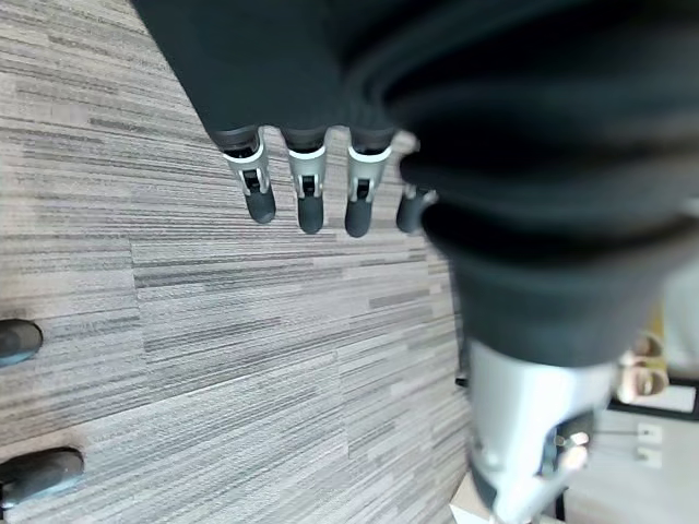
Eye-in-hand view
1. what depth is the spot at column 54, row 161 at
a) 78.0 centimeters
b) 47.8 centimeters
b
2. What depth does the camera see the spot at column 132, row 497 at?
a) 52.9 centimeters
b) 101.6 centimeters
a
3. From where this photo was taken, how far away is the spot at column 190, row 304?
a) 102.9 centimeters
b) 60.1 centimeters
b
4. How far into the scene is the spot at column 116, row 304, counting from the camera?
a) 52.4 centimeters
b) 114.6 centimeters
a
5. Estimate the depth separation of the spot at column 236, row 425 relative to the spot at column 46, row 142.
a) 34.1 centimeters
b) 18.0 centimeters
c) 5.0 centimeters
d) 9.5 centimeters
b
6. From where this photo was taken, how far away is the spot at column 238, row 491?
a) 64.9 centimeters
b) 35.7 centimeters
a
